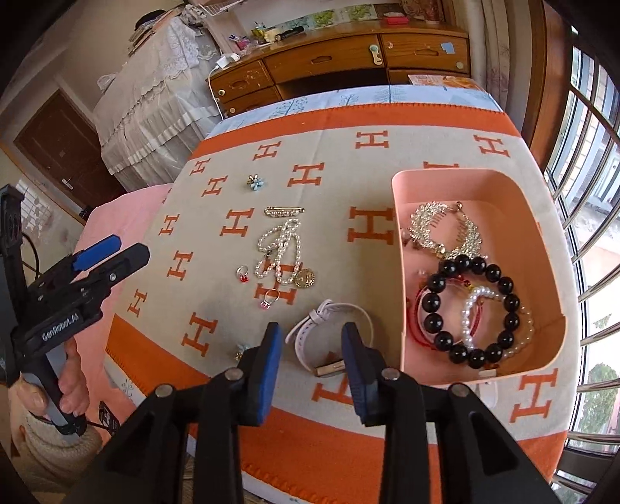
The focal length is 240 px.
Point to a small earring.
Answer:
[240, 353]

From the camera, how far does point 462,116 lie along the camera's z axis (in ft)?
0.847

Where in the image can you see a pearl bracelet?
(471,306)

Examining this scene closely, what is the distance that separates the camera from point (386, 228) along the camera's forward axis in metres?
0.223

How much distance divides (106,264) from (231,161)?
326 mm

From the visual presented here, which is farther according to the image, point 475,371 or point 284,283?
point 284,283

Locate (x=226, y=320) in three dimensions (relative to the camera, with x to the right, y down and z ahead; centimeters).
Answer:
(-9.0, 5.7, 23.9)

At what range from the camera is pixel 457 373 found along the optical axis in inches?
5.59

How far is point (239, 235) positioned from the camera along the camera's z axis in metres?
0.287

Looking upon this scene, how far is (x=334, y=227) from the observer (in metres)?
0.244

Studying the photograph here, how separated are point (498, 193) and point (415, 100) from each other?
0.850 ft

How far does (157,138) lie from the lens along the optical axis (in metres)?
1.122

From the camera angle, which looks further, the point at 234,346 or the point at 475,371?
the point at 234,346

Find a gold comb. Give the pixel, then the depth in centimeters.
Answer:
(438, 229), 19.4 centimeters

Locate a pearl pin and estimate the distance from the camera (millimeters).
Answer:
(285,211), 271 millimeters

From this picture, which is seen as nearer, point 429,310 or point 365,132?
point 429,310

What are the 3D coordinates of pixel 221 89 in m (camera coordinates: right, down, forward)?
(-0.440, -0.880, 0.870)

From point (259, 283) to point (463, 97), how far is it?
1.551 ft

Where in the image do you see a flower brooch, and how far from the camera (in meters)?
(256,182), 0.308 meters

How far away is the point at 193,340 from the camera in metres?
0.243

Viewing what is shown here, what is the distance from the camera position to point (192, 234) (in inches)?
12.92

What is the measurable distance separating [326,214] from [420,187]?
105 millimetres

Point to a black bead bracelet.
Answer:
[434, 302]
